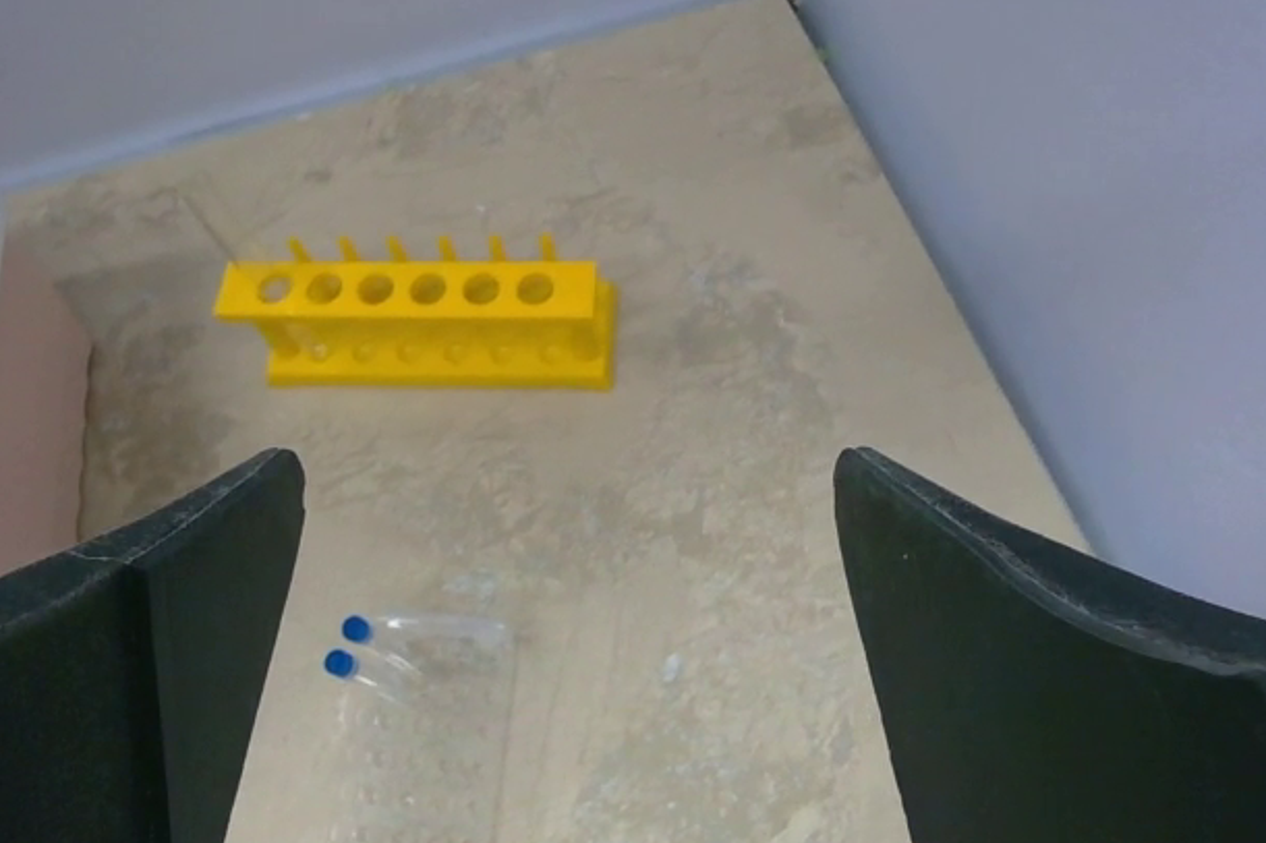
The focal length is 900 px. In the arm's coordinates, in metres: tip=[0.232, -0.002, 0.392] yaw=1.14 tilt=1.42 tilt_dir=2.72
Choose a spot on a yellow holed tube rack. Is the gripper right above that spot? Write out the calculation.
Yellow holed tube rack: pixel (440, 324)
Spot straight below the gripper: (650, 756)
Error right in the image ≈ -0.113 m
Error up in the image ≈ 0.233 m
Image right, in the arm's axes = (cos(yaw), sin(yaw)) = (cos(1.14), sin(1.14)) = (0.418, 0.909)
Image up, in the arm's axes = (-sin(yaw), cos(yaw)) = (-0.909, 0.418)
Move = error right · image right + error up · image up = -0.113 · (0.418, 0.909) + 0.233 · (-0.909, 0.418) = (-0.259, -0.005) m
New position = tip + move = (0.232, -0.002) + (-0.259, -0.005) = (-0.027, -0.007) m
Length of the move = √((-0.259)² + (-0.005)²) = 0.259 m
Lined up (within 0.02 m)? 0.259 ≥ 0.02, so no
